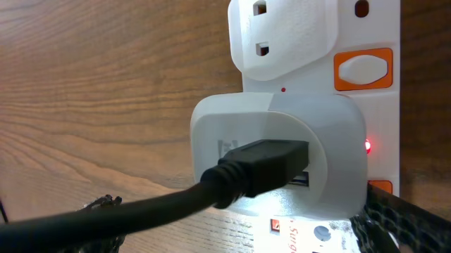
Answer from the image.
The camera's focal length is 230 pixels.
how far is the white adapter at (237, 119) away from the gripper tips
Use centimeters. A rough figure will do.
4 centimeters
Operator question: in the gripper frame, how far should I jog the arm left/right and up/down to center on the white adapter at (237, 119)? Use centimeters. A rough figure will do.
right by 1 centimeter, up by 4 centimeters
